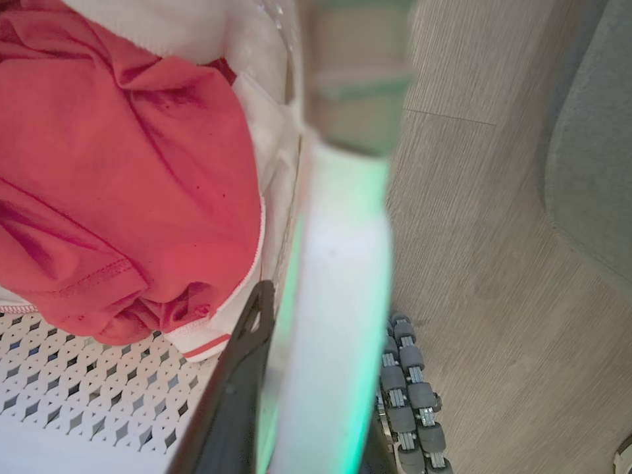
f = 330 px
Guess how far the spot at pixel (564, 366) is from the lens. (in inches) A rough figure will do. 18 inches
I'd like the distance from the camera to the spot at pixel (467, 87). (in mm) 327 millimetres
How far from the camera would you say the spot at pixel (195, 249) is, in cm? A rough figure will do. 17 centimetres
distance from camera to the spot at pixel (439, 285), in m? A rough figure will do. 0.42 metres
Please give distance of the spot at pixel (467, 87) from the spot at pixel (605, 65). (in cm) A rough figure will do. 14 centimetres
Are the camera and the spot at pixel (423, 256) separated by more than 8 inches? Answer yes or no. Yes
